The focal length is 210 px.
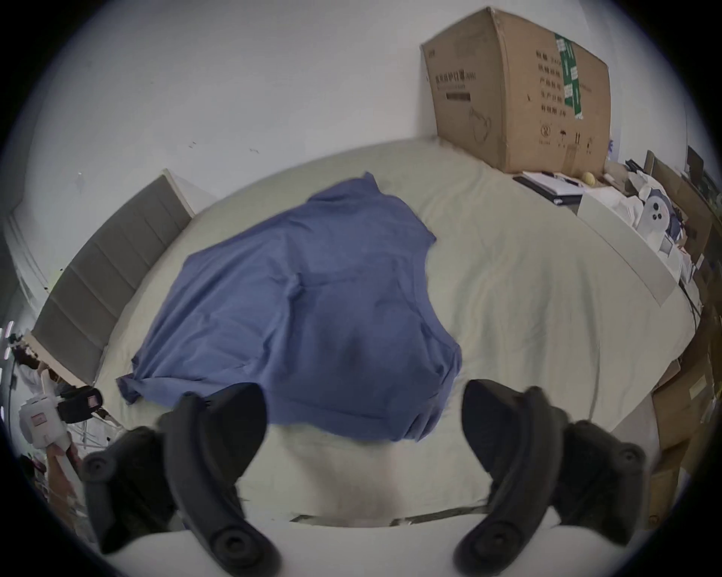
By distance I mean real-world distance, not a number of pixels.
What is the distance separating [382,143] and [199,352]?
3.527 feet

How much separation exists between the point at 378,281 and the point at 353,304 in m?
0.048

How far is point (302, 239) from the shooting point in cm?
39.6

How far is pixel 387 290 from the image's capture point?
0.270m

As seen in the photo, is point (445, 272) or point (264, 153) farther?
point (264, 153)

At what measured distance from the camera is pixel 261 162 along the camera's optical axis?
0.928 meters

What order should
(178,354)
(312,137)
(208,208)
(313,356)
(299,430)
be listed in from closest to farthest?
1. (299,430)
2. (313,356)
3. (178,354)
4. (312,137)
5. (208,208)

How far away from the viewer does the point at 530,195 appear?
0.356 m

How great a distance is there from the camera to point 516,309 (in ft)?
0.679

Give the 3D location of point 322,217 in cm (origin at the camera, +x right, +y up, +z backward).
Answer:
(-8.0, 14.8, -42.5)

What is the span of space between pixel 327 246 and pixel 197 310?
0.283 meters

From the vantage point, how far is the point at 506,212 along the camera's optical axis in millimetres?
329

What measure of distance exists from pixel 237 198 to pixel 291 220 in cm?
65.5

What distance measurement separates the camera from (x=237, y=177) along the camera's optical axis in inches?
38.04

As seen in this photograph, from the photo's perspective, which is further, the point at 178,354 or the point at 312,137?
the point at 312,137

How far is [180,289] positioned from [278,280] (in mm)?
357

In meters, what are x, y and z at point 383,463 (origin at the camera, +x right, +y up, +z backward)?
(0.020, -0.151, -0.145)

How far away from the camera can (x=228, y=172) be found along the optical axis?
932mm

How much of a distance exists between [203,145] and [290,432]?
1361 millimetres

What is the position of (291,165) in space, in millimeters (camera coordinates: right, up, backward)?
(-359, 646, -963)

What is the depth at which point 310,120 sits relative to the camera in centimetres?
80.3

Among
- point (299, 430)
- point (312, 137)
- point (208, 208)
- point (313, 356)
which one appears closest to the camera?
point (299, 430)

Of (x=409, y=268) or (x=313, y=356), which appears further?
(x=409, y=268)
